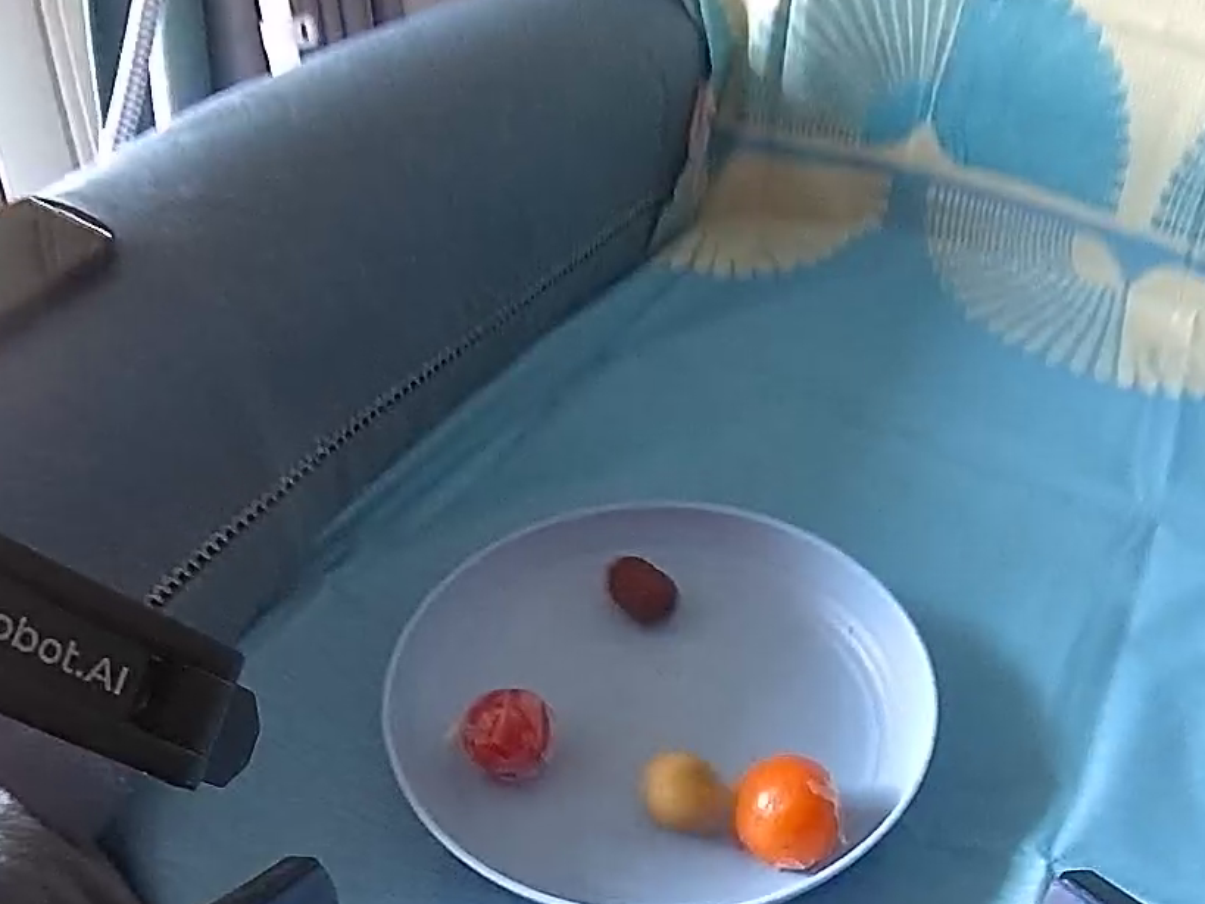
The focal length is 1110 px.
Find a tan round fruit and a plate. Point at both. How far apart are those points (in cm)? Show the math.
Tan round fruit: at (687, 795), depth ≈ 36.6 cm
Plate: at (786, 648), depth ≈ 43.2 cm
Offset across the image ≈ 6.1 cm
Depth offset = 43.2 - 36.6 = 6.6 cm
Straight-line distance = √(offset across the image² + depth offset²) = √(6.1² + 6.6²) = 9.0 cm
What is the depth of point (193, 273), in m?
0.401
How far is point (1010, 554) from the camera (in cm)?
48.6
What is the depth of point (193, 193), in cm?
41.9
